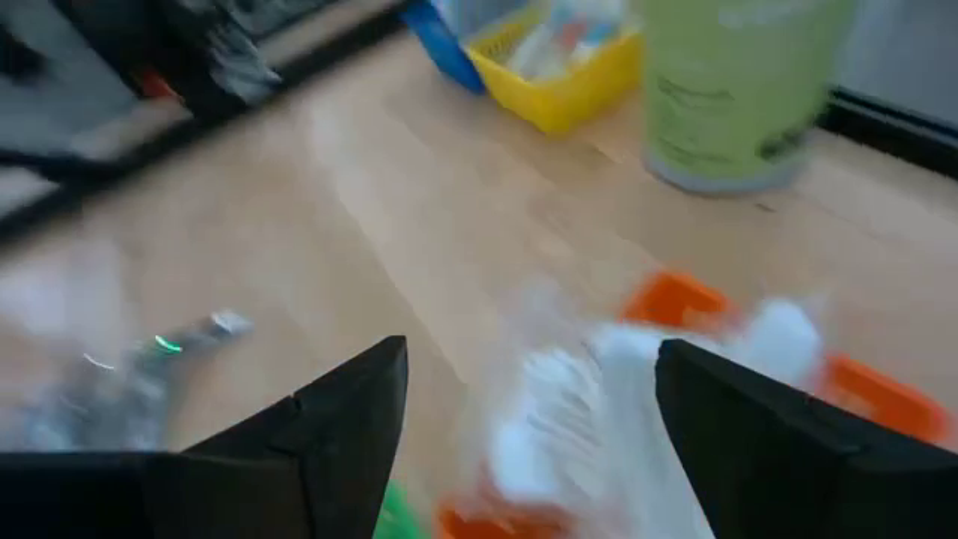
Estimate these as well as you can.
* **the packets at <600, 391> forward offset from the fingertips along the approach axis:** 4.7 centimeters
* **fingertip line-up move for the packets at <600, 391>:** Right: 3.2 centimeters, then down: 4.3 centimeters
